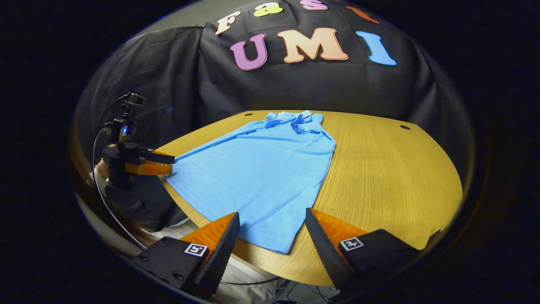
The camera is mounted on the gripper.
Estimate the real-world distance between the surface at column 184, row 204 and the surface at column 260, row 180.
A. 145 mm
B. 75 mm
A
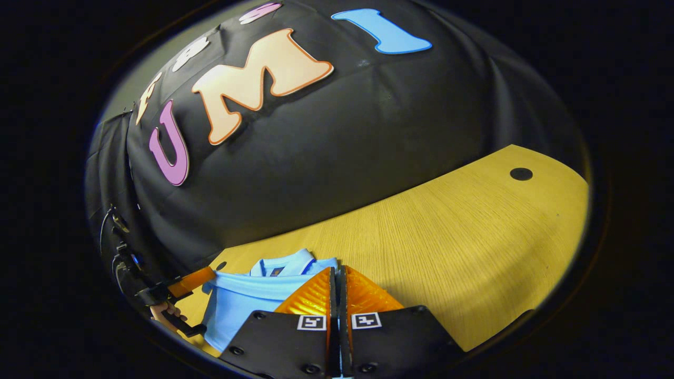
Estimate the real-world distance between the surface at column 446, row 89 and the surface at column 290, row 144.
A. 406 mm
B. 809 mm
A
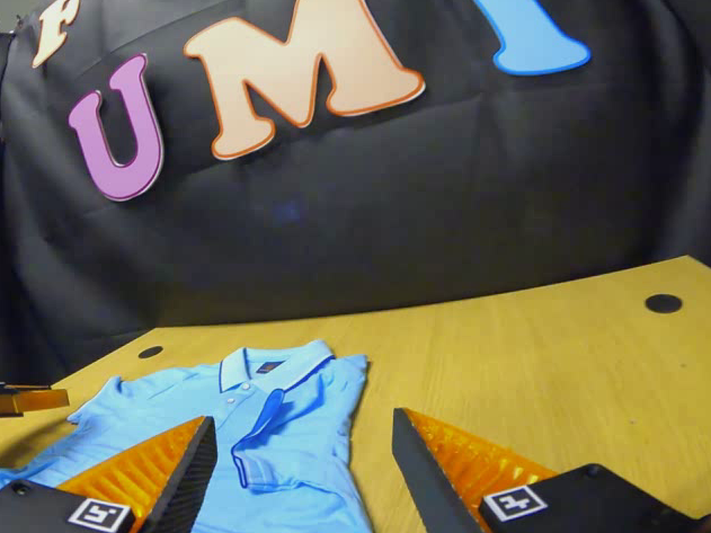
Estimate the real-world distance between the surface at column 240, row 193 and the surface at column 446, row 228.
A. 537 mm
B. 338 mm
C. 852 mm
B
